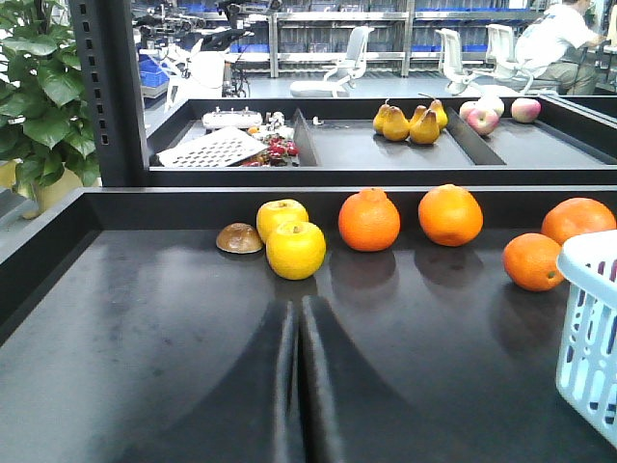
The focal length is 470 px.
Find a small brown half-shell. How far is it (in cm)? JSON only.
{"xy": [239, 238], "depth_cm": 71.6}
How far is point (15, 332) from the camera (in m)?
0.54
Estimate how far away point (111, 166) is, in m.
0.79
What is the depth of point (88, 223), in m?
0.77
